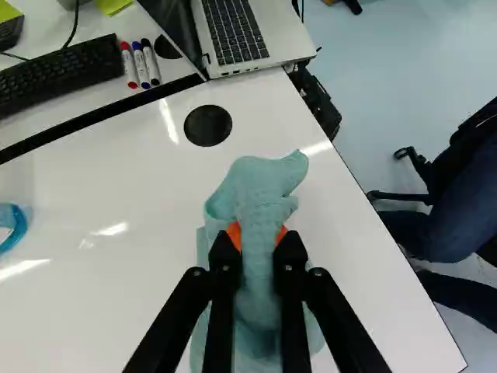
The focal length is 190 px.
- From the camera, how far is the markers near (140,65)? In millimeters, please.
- 358 millimeters
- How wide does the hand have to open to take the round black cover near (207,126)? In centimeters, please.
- 9.0 centimeters
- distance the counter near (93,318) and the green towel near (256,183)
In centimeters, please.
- 31.8 centimeters
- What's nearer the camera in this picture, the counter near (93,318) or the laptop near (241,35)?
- the counter
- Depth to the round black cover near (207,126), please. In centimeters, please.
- 34.3 centimeters
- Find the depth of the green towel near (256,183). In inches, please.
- 5.6 inches
